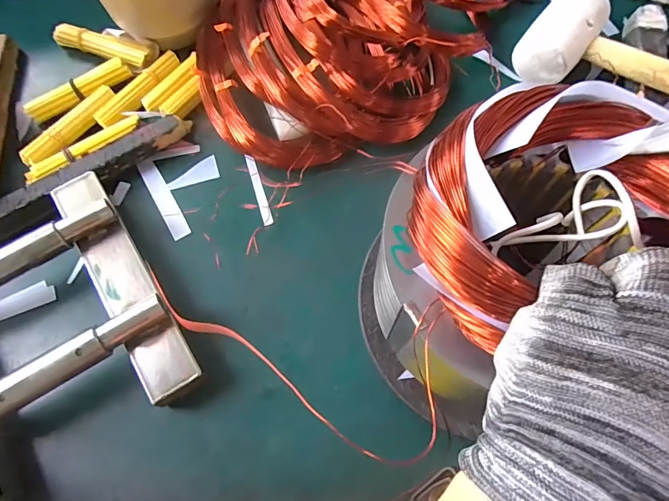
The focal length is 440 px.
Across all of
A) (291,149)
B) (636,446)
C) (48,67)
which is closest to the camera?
(636,446)

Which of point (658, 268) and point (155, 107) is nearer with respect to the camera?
point (658, 268)

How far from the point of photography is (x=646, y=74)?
0.375 meters

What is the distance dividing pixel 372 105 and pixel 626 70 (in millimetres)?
224

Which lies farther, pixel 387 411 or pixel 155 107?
pixel 155 107

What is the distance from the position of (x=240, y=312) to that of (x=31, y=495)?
0.186 m

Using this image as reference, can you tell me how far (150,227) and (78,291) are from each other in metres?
0.077

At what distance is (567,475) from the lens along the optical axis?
155mm

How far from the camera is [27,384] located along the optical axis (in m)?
0.285

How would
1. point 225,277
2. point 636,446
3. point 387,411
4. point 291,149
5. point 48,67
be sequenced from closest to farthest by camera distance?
point 636,446 < point 387,411 < point 225,277 < point 291,149 < point 48,67

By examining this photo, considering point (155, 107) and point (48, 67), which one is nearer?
point (155, 107)

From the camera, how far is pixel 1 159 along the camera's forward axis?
40.4 centimetres

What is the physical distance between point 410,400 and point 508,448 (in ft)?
0.463

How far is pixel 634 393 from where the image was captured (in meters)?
0.136

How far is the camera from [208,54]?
0.405m

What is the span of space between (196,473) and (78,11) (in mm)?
489

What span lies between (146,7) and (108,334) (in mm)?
302

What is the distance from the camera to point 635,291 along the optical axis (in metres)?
0.142

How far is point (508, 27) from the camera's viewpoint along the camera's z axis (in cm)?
45.8

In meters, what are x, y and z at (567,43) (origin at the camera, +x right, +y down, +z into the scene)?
(0.201, -0.179, 0.377)

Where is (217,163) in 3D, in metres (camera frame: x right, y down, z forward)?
(-0.107, -0.080, 0.400)

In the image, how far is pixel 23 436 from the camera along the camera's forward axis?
0.312 meters

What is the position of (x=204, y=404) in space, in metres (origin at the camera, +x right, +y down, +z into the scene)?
(-0.094, 0.111, 0.316)
